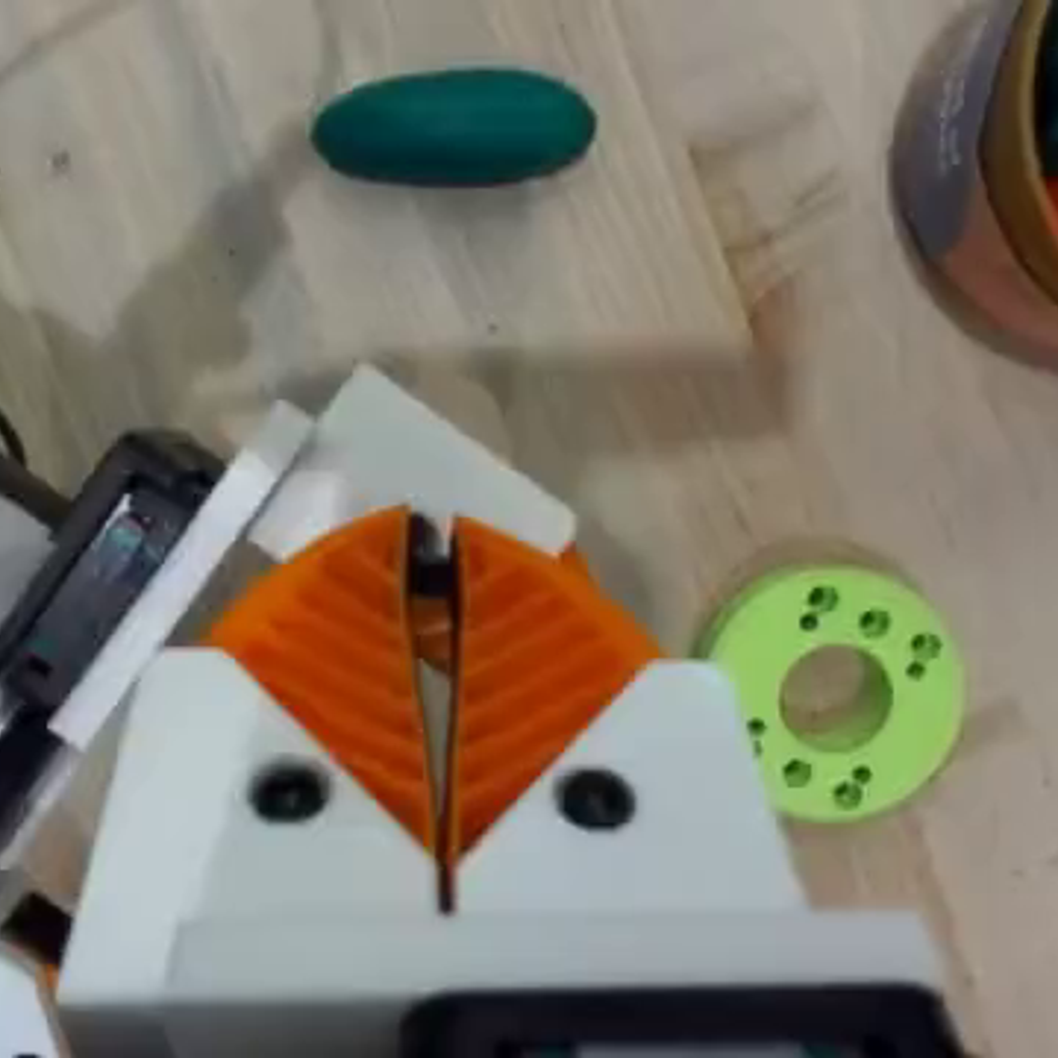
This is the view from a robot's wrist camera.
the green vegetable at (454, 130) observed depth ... 33.4 cm.
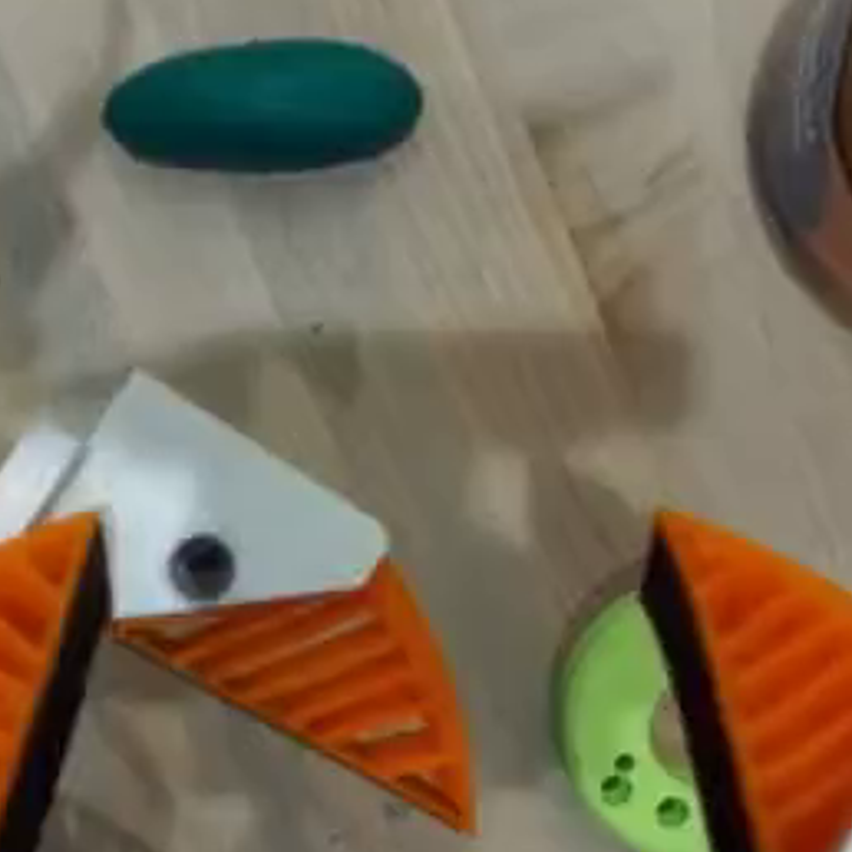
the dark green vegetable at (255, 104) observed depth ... 33.2 cm.
